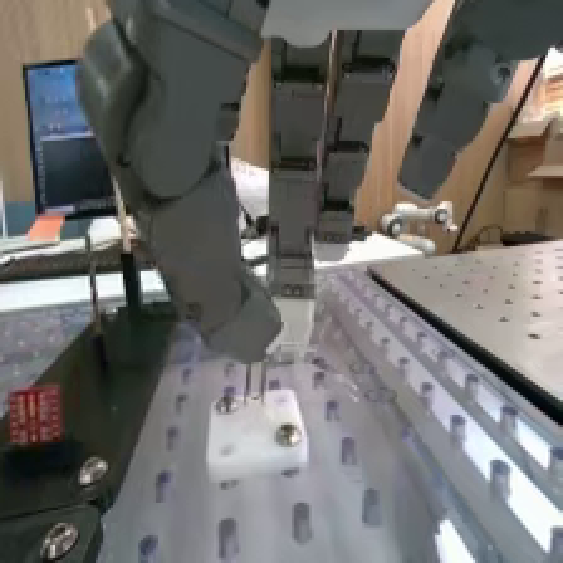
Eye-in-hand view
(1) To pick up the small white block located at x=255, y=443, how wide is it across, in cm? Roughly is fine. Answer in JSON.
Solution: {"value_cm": 4}
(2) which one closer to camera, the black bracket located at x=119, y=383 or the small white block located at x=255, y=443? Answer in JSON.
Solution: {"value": "small white block"}
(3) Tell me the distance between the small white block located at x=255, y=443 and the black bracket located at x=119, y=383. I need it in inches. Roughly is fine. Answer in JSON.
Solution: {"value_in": 4}
